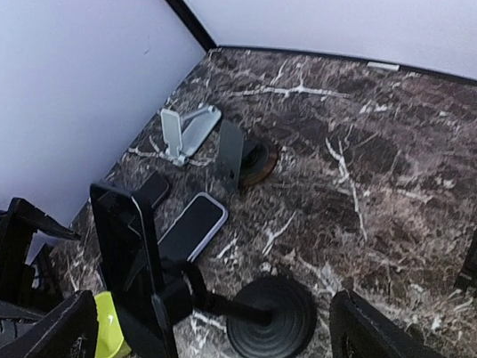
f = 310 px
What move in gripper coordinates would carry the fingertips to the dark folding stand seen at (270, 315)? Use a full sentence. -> Move the gripper 6.6 centimeters to the right, 21.4 centimeters down and 14.3 centimeters forward.
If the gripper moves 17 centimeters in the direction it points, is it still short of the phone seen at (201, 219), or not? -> Yes.
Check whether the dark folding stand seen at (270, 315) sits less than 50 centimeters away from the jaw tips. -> Yes.
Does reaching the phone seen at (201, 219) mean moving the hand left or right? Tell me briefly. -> I'd say left.
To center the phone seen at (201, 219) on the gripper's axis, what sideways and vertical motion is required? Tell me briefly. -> Move 1.9 centimeters to the left and 20.3 centimeters down.
